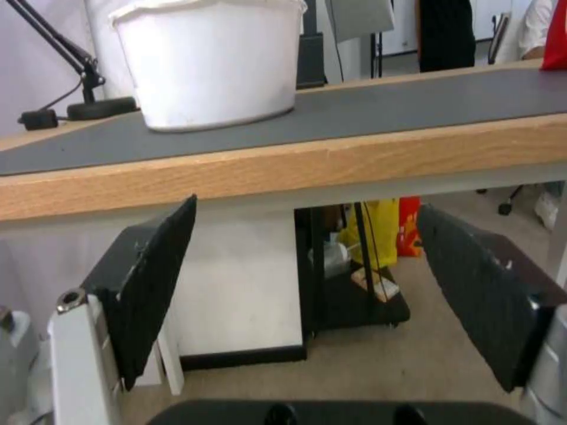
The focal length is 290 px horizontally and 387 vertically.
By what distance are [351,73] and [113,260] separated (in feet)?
9.74

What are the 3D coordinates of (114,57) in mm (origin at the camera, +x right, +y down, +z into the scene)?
(-490, -340, 827)

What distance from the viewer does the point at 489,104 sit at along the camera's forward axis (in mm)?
277

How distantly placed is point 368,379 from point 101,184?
3.380 feet

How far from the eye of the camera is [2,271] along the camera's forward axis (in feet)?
3.13

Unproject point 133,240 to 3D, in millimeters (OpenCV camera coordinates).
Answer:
(-51, 7, 97)

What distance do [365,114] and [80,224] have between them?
27.8 centimetres

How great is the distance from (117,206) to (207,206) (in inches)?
2.91

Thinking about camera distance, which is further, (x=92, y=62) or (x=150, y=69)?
(x=92, y=62)

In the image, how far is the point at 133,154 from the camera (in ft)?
0.84

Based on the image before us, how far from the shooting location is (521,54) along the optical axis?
1.80 m

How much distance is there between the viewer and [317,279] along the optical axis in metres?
1.19

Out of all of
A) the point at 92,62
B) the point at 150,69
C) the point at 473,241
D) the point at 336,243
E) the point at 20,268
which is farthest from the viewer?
the point at 336,243

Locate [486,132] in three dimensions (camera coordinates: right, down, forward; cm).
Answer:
(14.9, -4.4, 20.7)

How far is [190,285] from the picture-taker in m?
1.04

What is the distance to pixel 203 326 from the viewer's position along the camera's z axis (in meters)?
1.09

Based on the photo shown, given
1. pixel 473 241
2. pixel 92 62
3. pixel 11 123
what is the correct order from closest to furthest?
pixel 473 241
pixel 92 62
pixel 11 123

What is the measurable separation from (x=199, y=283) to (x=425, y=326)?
0.92m

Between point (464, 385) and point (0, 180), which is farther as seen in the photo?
point (464, 385)

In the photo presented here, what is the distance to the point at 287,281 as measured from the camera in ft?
3.42

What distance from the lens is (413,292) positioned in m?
1.36

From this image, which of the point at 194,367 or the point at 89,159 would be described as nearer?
the point at 89,159

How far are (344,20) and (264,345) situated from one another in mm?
1629
